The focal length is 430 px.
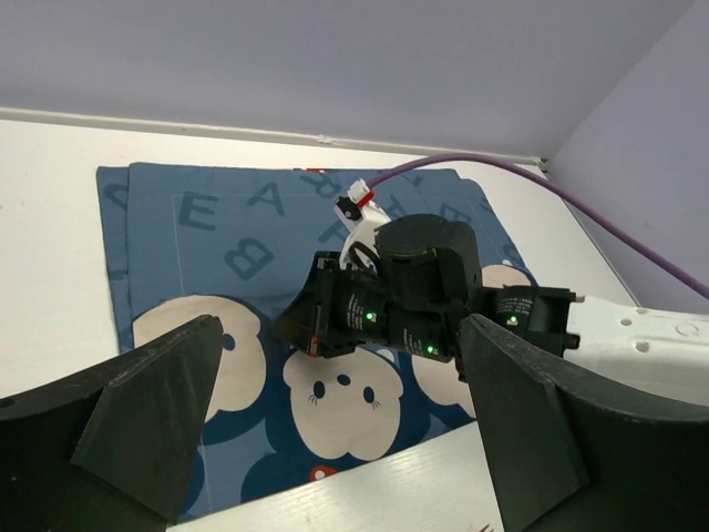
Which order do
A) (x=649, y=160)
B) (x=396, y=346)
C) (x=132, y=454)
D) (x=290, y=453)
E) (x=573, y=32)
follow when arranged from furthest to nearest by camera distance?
1. (x=649, y=160)
2. (x=573, y=32)
3. (x=290, y=453)
4. (x=396, y=346)
5. (x=132, y=454)

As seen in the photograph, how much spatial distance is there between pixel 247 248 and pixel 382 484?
303 millimetres

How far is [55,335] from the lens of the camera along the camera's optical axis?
0.39 metres

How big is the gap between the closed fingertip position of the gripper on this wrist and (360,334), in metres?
0.24

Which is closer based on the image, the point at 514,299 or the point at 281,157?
the point at 514,299

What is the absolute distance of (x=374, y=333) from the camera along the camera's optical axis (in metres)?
0.37

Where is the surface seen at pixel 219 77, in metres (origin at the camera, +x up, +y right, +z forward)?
(0.268, -0.189, 0.591)

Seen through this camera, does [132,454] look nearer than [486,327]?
Yes

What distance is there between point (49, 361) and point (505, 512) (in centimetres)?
41.2

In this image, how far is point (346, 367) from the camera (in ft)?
1.58

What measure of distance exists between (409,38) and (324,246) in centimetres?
33.4

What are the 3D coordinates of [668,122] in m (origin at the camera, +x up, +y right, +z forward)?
(0.267, 0.554, 0.764)

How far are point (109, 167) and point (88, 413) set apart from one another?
1.757 feet

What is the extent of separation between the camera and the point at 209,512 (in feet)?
1.17

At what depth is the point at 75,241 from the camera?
45.3cm

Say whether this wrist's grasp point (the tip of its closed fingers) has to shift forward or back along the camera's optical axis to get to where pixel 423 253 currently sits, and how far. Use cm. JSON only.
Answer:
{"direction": "forward", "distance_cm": 15.3}

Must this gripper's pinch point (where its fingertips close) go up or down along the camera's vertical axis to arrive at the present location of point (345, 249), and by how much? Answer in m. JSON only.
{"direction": "up", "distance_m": 0.036}

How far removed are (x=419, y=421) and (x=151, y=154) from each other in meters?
0.47

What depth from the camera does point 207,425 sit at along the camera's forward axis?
39.6 cm

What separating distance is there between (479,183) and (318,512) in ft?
2.06

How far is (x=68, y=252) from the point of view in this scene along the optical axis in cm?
44.3

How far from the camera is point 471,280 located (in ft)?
1.05

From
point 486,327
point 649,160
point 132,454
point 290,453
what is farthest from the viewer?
point 649,160

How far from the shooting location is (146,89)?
0.57 meters

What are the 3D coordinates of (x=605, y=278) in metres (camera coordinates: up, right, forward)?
(-0.012, 0.448, 0.779)

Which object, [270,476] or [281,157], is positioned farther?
[281,157]

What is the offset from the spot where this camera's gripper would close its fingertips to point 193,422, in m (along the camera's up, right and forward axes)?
(-0.027, -0.041, -0.026)
